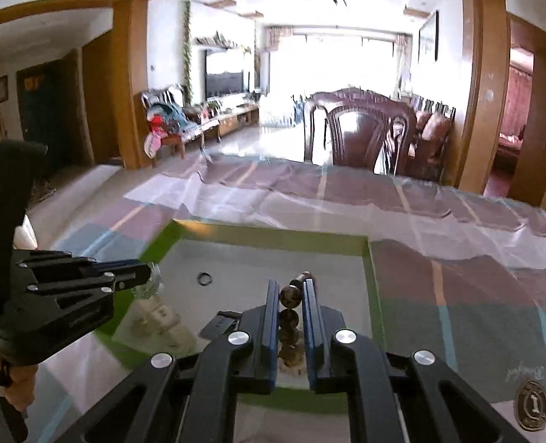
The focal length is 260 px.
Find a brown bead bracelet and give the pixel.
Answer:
(290, 306)

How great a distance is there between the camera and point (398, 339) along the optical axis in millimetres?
257

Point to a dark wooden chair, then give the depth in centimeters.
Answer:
(358, 127), 90.5 centimeters

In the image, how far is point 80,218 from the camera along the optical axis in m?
2.005

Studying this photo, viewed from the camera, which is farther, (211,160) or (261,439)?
(211,160)

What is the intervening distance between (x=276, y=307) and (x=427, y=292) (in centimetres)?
31.2

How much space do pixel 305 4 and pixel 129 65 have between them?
3190 mm

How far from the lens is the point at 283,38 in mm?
4659

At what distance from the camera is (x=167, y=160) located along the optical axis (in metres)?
3.172

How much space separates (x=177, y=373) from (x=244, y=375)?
0.020 meters

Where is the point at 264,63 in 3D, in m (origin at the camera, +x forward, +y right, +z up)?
(5.065, -0.255, 3.603)

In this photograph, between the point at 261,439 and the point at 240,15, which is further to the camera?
the point at 240,15

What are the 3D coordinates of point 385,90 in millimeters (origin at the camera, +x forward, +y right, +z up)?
(4572, 2349, 2813)

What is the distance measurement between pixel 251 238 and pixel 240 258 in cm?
3.8

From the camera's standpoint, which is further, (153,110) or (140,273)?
(153,110)

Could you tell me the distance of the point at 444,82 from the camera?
2.235 m

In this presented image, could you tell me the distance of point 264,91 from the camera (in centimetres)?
532.5

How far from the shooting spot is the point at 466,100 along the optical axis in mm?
1499

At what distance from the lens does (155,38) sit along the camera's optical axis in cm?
252.9
